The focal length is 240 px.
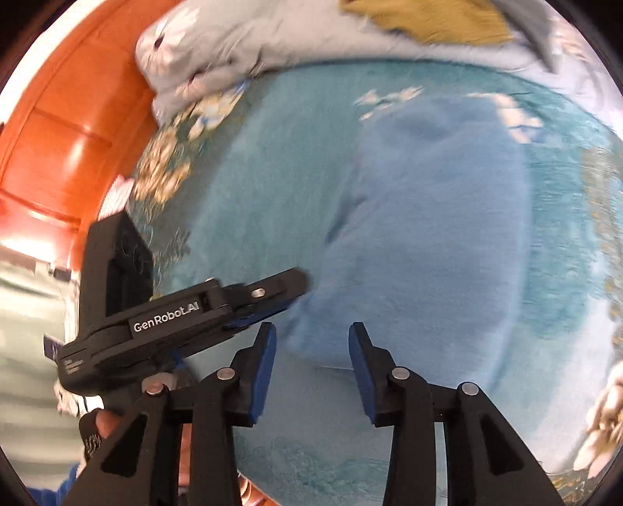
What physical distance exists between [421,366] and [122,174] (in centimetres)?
81.8

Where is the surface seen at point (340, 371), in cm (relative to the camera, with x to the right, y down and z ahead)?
(2.3, 8.3, 17.6)

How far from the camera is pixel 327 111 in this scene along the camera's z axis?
0.774 ft

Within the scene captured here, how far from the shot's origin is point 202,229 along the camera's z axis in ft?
0.93

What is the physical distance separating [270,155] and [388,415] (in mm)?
272

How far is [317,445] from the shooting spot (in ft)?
0.55

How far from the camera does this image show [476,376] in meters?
0.12

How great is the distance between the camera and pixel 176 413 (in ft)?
0.20

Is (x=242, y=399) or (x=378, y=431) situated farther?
(x=378, y=431)

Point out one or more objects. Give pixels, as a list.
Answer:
- orange wooden headboard (58, 136)

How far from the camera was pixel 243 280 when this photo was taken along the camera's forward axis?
0.23m

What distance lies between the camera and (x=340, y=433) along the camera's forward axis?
0.16 meters

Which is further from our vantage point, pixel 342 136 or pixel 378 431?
pixel 342 136

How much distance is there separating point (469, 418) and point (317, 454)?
0.17m

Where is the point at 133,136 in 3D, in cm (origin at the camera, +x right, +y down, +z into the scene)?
(-54.5, -40.0, 50.7)

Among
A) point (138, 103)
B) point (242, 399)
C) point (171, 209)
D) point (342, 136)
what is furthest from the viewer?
point (138, 103)

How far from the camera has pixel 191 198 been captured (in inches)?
12.24
